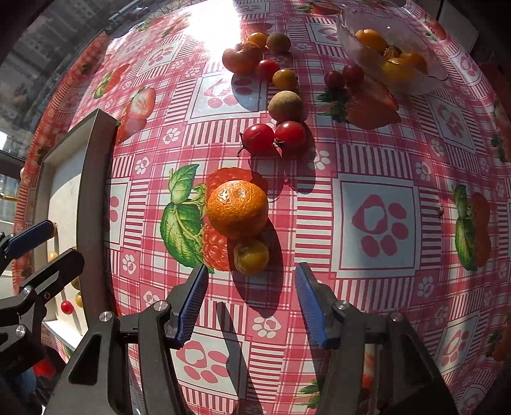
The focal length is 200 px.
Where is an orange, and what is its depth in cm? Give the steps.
Pixel: (238, 203)
Edge pixels: (207, 209), (268, 209)
Apparent size = 268 - 207 = 61 px
Actual size ≈ 3.5 cm
Depth = focal length * actual size / apparent size = 200 * 3.5 / 61 = 11.5 cm
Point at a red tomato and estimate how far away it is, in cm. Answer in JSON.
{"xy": [267, 68], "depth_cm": 13.5}
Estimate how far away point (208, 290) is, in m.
0.134
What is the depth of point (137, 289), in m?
0.147
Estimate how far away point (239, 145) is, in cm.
14.7
